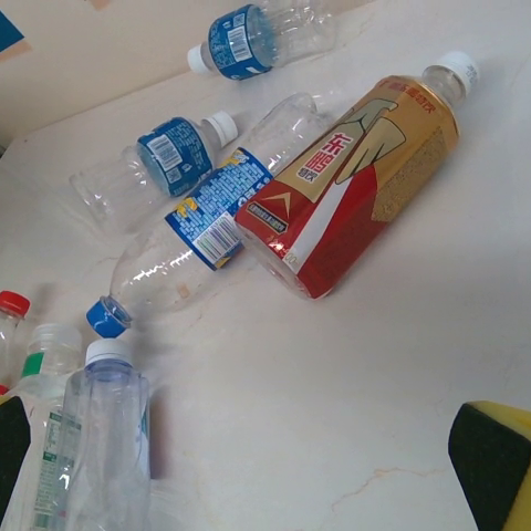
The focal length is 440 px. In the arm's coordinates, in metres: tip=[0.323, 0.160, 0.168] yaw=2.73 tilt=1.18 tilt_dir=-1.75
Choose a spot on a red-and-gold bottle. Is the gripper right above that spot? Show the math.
Red-and-gold bottle: pixel (357, 183)
Going straight down, the gripper lands at: (396, 514)
Error right in the picture ~ 0.025 m (as if seen from straight overhead; perspective puts the point's pixel left of the landing spot)
Error up in the picture ~ 0.156 m
Picture right, in the arm's axes = (cos(yaw), sin(yaw)) = (cos(2.73), sin(2.73)) = (-0.916, 0.400)
Picture up, in the arm's axes = (-sin(yaw), cos(yaw)) = (-0.400, -0.916)
Move = error right * picture right + error up * picture up = 0.025 * (-0.916, 0.400) + 0.156 * (-0.400, -0.916) = (-0.085, -0.133) m
Goal = tip + move = (0.323, 0.160) + (-0.085, -0.133) = (0.238, 0.027) m
Distance to move = sqrt((-0.085)**2 + (-0.133)**2) = 0.158 m
Lined up (within 0.02 m)? 0.158 >= 0.02, so no
